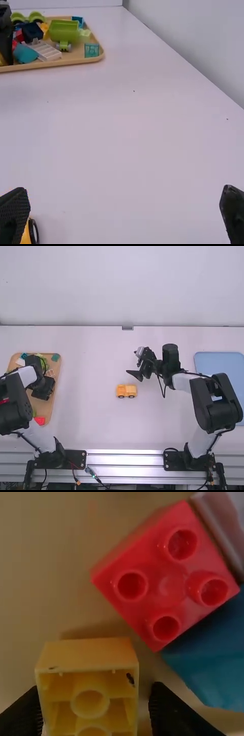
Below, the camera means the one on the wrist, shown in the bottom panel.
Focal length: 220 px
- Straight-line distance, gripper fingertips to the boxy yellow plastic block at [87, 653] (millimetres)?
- From the fingertips, the distance to the boxy yellow plastic block at [87, 653] comes to 30 millimetres.
